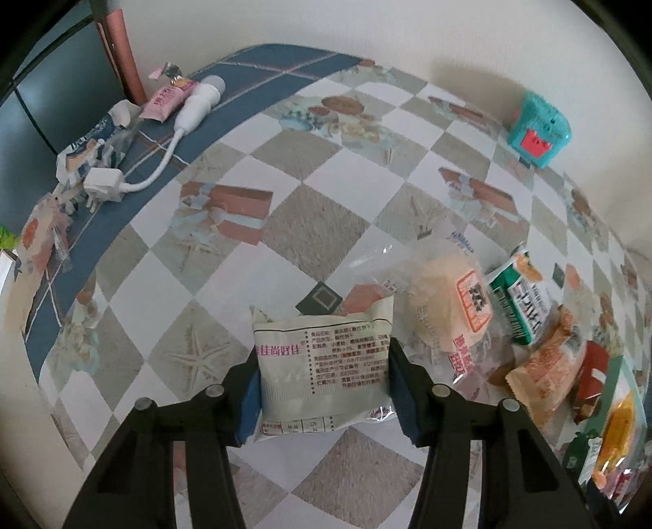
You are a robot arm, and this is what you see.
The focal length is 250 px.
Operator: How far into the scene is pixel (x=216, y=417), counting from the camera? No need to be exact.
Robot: About 7 centimeters
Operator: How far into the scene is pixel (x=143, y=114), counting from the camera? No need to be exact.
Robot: About 22 centimeters
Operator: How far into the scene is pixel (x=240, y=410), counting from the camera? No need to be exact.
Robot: About 7 centimeters
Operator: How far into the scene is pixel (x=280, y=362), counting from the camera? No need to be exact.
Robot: About 10 centimeters
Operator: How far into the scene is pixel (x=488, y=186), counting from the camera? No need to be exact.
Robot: About 21 centimeters
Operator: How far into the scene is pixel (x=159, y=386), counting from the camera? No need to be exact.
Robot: About 13 centimeters
